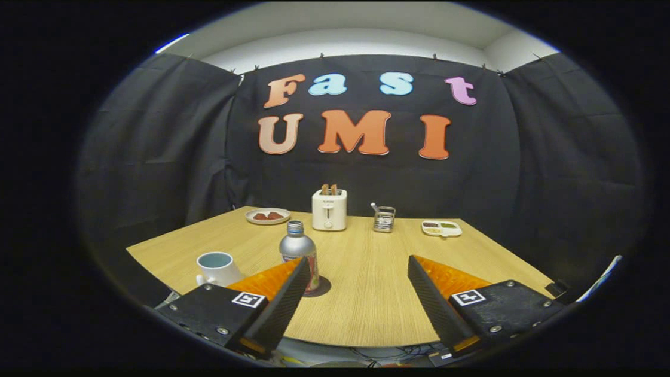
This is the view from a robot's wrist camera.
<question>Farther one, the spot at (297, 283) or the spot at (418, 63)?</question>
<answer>spot at (418, 63)</answer>
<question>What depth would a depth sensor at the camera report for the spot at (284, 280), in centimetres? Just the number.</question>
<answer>10.9</answer>
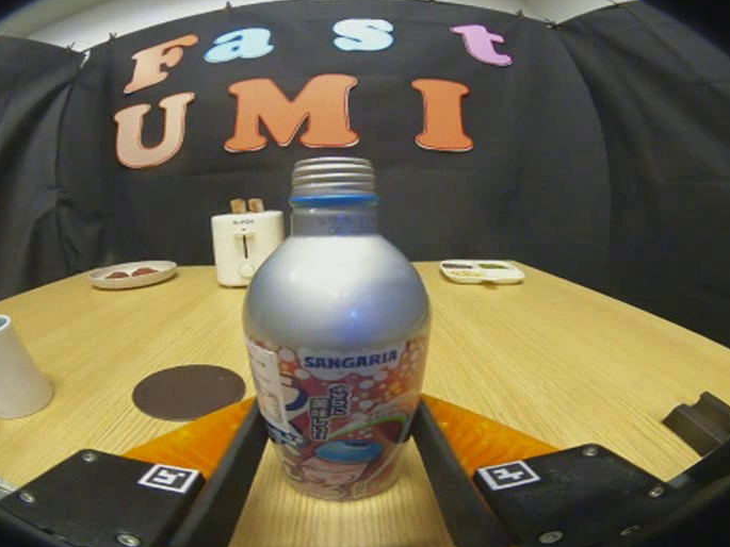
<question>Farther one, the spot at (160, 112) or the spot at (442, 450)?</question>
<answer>spot at (160, 112)</answer>
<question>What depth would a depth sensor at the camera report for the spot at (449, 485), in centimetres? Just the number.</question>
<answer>8.4</answer>
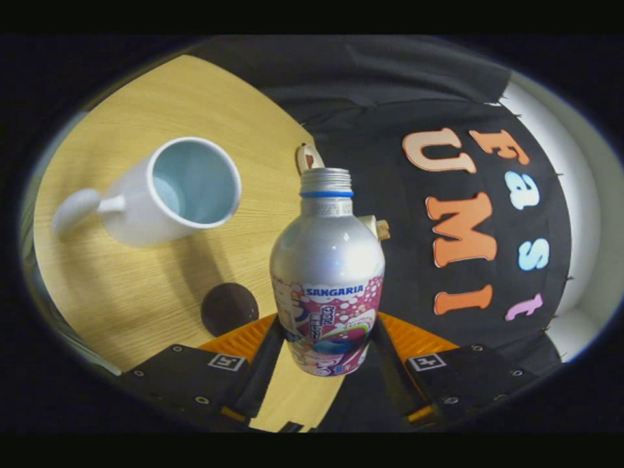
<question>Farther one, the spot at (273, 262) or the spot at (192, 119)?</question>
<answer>spot at (192, 119)</answer>
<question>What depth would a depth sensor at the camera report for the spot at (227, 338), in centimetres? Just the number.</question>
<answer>10.2</answer>
